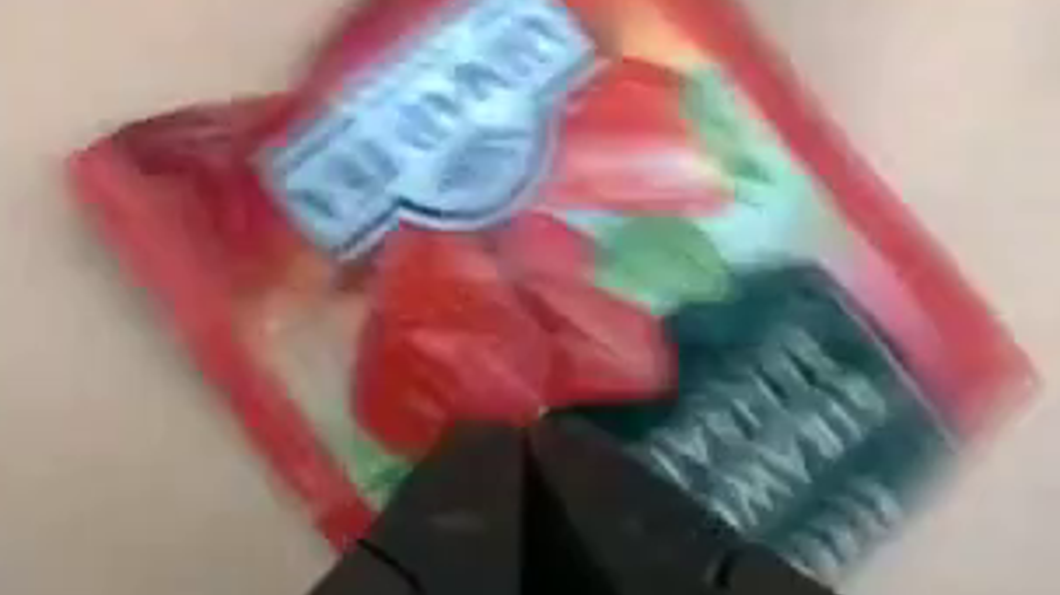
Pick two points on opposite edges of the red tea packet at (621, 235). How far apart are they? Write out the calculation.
Real size: about 6.5 cm
Opposite edges: (295, 493), (803, 92)
Size in pixels = sqrt((803 - 295)^2 + (493 - 92)^2) = 647 px
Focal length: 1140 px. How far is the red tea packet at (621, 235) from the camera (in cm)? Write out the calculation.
Distance = focal length * real size / size in pixels = 1140 * 6.5 / 647 = 11.5 cm
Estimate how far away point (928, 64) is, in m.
0.122
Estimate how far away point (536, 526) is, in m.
0.088
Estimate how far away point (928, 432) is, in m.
0.109
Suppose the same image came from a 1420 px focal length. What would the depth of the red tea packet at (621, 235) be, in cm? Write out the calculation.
Distance = focal length * real size / size in pixels = 1420 * 6.5 / 647 = 14.3 cm
